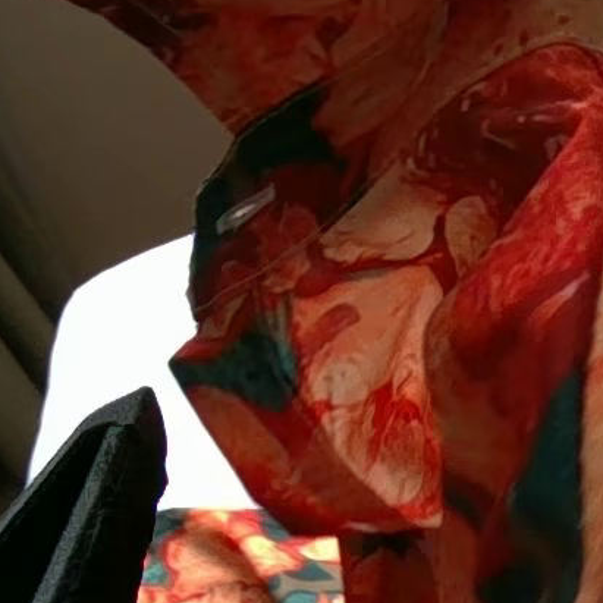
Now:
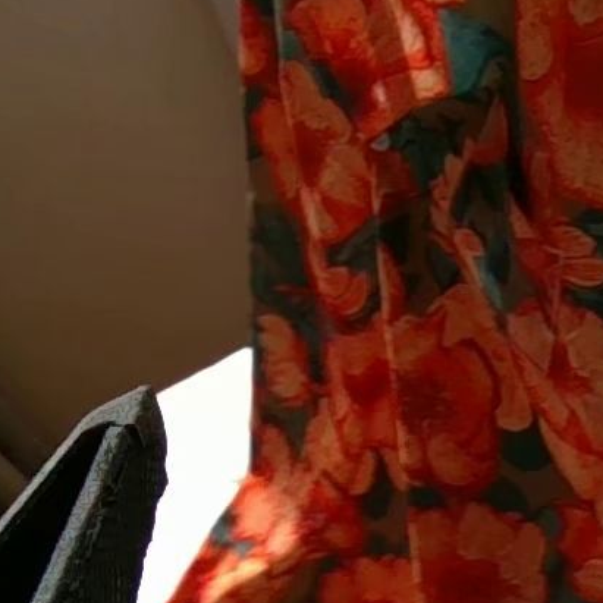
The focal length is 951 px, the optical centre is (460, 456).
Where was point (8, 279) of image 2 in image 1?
[80, 124]
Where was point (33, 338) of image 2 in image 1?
[98, 193]
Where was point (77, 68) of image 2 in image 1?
out of view
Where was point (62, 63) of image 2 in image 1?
out of view
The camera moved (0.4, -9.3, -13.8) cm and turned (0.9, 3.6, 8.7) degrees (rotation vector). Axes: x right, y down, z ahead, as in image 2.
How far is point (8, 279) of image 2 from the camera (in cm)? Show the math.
Match in image 1: (80, 124)
Lens distortion: small
With the camera's turn undone = (80, 124) rotated by (-0.9, -3.6, -8.7) degrees = (-35, 198)
Shift in y = 198 - 279 = -81 px
Pixels from centre = 198 - 456 = -258 px
Depth = (focal length × move down - pixels from centre × move ahead) / shift = (951 × (-9.3) - (-258) × (-13.8)) / (-81) = (-8844.3 - 3560.4) / (-81) = -12404.7 / (-81) = 153.1 cm
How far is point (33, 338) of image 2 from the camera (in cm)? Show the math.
Match in image 1: (98, 193)
Lens distortion: small
With the camera's turn undone = (98, 193) rotated by (-0.9, -3.6, -8.7) degrees = (-6, 266)
Shift in y = 266 - 338 = -72 px
Pixels from centre = 266 - 456 = -190 px
Depth = (focal length × move down - pixels from centre × move ahead) / shift = (951 × (-9.3) - (-190) × (-13.8)) / (-72) = (-8844.3 - 2622) / (-72) = -11466.3 / (-72) = 159.3 cm
